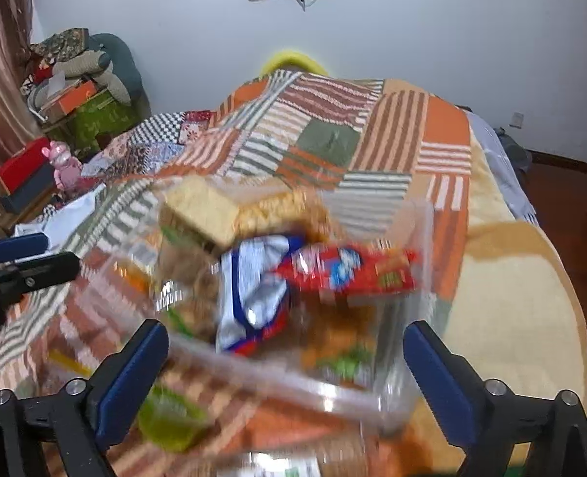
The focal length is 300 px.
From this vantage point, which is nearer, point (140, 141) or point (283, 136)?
point (283, 136)

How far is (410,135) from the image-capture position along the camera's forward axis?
543mm

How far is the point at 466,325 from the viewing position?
21.1 centimetres

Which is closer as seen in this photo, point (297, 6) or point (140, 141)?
point (140, 141)

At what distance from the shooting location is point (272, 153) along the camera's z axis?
0.54m

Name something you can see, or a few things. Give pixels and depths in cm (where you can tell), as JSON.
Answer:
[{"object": "bread packet", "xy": [200, 212], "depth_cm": 25.3}, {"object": "clear bin", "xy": [395, 305]}]

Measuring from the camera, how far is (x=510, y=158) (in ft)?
3.71

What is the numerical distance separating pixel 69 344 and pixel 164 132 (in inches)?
35.36

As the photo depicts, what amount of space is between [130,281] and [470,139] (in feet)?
1.95

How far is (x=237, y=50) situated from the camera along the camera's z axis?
4.302 feet

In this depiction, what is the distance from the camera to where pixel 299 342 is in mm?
224

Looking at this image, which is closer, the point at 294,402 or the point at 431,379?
the point at 431,379

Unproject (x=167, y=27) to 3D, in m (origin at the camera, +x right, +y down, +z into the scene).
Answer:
(-0.666, -1.141, 1.224)

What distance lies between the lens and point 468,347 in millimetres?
200

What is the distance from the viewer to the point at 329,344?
7.39 inches

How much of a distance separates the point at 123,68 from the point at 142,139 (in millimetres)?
771

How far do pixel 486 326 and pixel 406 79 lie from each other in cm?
145.8

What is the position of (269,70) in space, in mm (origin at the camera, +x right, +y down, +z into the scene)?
(-117, -851, 1355)
